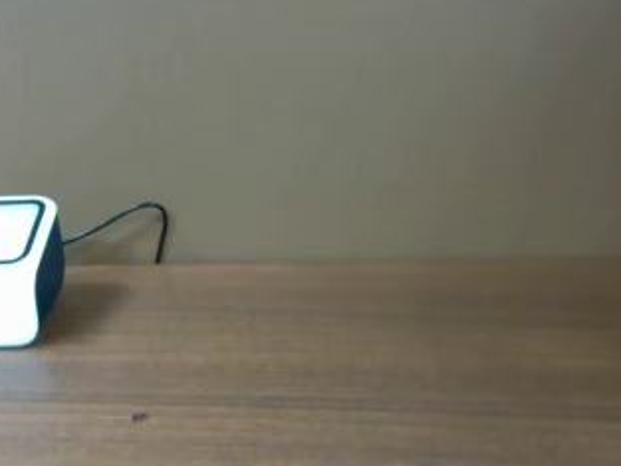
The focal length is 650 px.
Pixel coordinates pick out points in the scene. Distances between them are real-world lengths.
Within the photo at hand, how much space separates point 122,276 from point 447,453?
0.36m

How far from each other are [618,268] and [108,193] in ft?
1.57

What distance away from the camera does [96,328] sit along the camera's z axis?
512 millimetres

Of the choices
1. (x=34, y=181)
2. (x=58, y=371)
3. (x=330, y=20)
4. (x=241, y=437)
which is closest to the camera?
(x=241, y=437)

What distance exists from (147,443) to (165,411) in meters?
0.03

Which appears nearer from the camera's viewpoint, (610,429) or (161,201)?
(610,429)

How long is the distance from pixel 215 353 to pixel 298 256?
18.5 cm

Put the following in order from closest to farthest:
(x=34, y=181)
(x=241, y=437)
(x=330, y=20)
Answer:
(x=241, y=437) → (x=330, y=20) → (x=34, y=181)

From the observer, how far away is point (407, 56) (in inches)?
22.36

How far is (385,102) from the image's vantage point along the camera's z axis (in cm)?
58.2

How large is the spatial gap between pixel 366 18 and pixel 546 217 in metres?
0.25

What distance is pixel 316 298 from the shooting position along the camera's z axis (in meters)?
0.56

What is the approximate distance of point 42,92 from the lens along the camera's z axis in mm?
573

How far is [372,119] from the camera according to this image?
588 mm

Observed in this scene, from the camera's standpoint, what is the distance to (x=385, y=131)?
1.943ft

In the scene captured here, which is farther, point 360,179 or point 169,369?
point 360,179

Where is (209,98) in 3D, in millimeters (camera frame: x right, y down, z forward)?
(-91, -120, 578)

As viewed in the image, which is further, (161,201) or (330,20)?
(161,201)

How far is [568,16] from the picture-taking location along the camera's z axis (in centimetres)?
56.0

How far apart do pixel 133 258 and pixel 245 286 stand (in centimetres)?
13.2

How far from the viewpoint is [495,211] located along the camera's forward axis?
0.62 metres

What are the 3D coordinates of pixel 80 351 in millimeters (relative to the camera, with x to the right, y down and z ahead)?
(-178, 92, 478)

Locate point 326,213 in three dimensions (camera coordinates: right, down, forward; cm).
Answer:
(1.4, -1.8, 62.1)
